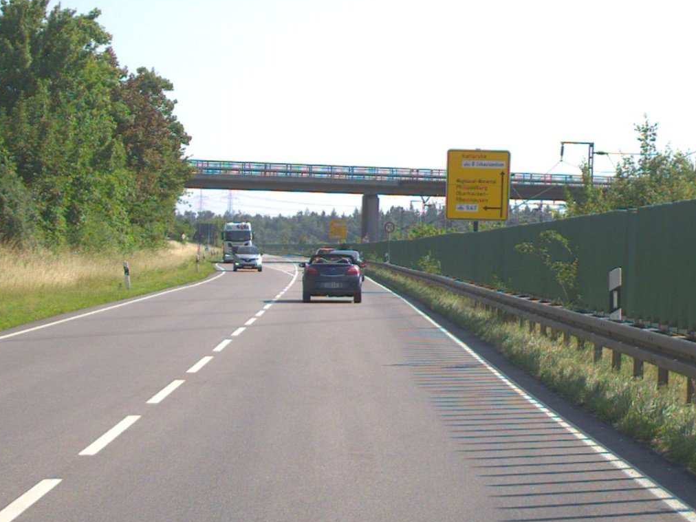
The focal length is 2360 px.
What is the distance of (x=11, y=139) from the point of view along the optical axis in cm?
7992

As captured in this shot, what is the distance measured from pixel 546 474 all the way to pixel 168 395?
9658mm

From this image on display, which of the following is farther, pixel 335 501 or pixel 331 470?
pixel 331 470

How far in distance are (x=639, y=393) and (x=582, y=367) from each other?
6297mm

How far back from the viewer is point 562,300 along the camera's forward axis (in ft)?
121

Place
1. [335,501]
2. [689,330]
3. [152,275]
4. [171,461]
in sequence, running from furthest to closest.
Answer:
[152,275], [689,330], [171,461], [335,501]

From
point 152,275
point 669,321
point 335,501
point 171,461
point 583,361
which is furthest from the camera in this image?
point 152,275

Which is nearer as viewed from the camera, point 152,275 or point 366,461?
point 366,461

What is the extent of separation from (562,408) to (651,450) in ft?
15.7

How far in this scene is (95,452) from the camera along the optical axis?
1798cm

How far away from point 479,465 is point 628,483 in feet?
5.17

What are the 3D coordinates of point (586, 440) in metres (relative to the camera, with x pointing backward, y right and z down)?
(-19.18, 1.94, 1.46)

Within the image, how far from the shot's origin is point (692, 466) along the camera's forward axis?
652 inches

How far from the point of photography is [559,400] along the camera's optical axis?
24523 mm

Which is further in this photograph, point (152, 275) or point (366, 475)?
point (152, 275)

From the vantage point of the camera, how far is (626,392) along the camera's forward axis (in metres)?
24.3

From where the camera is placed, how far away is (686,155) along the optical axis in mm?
46951

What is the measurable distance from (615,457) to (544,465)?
995 mm

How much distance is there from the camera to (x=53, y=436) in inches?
771

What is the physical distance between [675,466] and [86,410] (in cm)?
764

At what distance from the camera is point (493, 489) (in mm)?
15109

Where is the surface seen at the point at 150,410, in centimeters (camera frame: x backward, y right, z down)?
(-2274, -191, 143)

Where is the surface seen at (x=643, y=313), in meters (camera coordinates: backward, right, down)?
(-25.44, 3.19, 0.56)
